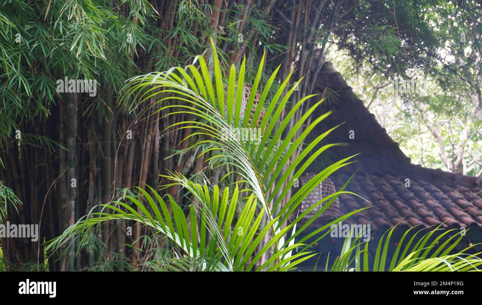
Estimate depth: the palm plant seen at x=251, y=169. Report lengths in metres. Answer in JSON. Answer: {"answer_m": 3.231}
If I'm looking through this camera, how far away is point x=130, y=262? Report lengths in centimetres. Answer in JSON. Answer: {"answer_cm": 429.2}
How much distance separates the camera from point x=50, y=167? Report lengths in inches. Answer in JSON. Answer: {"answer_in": 172.0}
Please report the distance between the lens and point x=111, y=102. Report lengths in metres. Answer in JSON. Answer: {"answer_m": 4.226}
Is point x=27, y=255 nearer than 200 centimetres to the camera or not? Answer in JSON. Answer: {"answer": false}
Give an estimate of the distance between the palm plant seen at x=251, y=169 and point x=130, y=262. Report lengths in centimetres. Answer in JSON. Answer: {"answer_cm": 155.1}
